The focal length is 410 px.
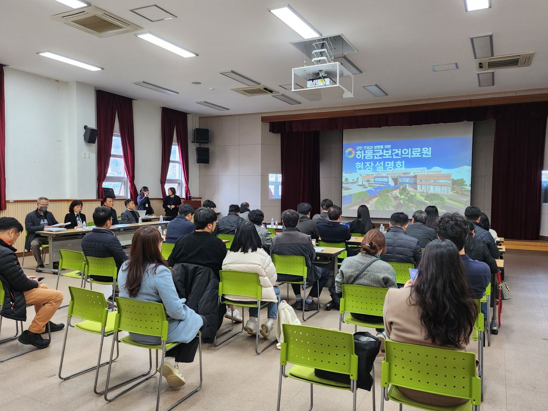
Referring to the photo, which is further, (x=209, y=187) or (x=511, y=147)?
(x=209, y=187)

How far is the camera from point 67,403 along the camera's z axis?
2.82 metres

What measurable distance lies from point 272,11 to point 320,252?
10.4 feet

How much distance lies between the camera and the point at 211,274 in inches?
149

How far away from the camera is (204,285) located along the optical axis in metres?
3.72

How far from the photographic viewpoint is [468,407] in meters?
1.99

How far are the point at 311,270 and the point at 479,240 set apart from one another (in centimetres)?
181

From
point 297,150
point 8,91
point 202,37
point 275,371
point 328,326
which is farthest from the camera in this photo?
point 297,150

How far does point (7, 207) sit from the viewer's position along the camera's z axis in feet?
26.2

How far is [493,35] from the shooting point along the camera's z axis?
599 cm

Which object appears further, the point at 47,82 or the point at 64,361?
the point at 47,82

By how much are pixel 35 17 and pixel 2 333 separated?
4118 millimetres

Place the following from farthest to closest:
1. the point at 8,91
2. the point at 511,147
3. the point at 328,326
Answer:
1. the point at 511,147
2. the point at 8,91
3. the point at 328,326

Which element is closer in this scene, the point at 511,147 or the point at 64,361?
the point at 64,361

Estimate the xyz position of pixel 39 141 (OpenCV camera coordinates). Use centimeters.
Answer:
(-489, -133, 854)

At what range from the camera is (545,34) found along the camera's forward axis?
19.4 feet

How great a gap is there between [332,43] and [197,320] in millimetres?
5068

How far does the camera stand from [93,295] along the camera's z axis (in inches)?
117

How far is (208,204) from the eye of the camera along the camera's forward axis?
21.0 ft

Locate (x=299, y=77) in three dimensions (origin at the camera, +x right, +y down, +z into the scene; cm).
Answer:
(52, -266, 854)

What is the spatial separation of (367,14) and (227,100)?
5717 mm

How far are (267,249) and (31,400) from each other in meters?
3.16

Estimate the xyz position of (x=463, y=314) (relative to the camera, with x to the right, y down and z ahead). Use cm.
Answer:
(96, 56, 205)
